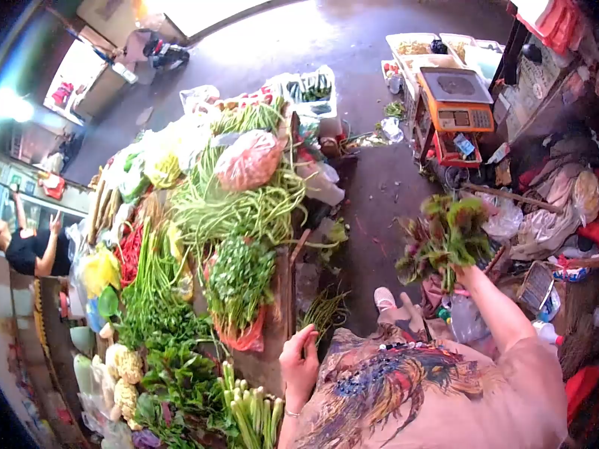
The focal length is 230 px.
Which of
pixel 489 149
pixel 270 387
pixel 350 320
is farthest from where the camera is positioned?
pixel 350 320

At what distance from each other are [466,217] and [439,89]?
2.142ft

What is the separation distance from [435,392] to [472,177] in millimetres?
1277

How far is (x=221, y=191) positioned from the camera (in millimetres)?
806

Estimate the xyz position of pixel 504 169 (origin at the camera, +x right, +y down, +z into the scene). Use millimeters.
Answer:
(1045, -288, 802)

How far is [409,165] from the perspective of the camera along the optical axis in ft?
4.120

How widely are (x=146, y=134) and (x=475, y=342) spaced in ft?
7.036

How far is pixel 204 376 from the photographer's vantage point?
0.590 m

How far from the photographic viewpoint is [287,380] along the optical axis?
36.0cm

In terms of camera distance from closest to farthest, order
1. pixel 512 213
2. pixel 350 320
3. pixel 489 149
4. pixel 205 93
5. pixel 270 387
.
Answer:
pixel 270 387 < pixel 512 213 < pixel 489 149 < pixel 350 320 < pixel 205 93

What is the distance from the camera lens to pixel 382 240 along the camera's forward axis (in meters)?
1.240

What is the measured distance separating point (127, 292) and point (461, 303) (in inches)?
62.79

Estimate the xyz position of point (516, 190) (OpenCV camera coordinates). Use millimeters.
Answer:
(1060, -172, 744)

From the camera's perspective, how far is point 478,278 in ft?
1.239

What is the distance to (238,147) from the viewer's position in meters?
0.722

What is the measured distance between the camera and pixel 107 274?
31.41 inches

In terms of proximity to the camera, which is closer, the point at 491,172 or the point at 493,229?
the point at 493,229

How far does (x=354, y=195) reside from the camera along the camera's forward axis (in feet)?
4.401

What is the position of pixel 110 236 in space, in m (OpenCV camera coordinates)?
(-1.064, 0.063, 0.962)

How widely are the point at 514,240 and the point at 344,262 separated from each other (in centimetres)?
96.1

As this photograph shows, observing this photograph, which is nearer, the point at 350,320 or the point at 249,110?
the point at 249,110

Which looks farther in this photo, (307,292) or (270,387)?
(307,292)

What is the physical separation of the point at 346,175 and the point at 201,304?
107.7 centimetres
